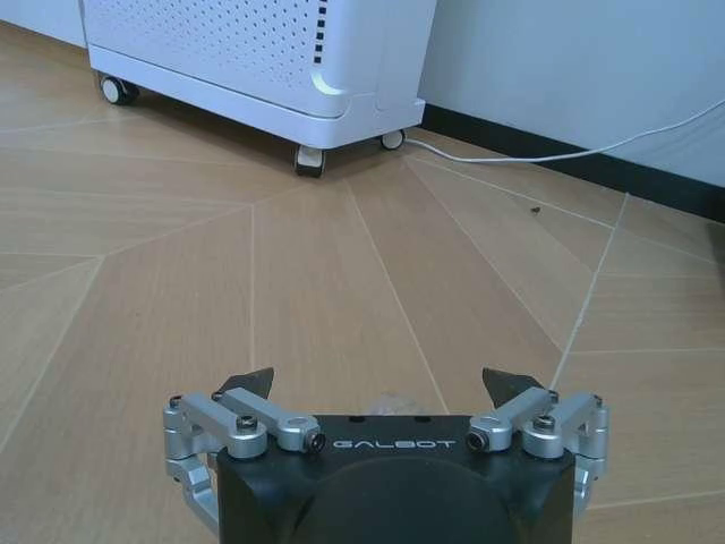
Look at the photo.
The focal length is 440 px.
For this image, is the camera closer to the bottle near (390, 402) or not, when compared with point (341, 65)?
Yep.
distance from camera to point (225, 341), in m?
0.358 meters.
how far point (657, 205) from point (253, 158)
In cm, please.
75.6 centimeters.
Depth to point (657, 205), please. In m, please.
0.841 meters.
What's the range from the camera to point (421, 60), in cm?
76.0 centimeters.
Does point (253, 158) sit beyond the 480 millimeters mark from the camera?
Yep.
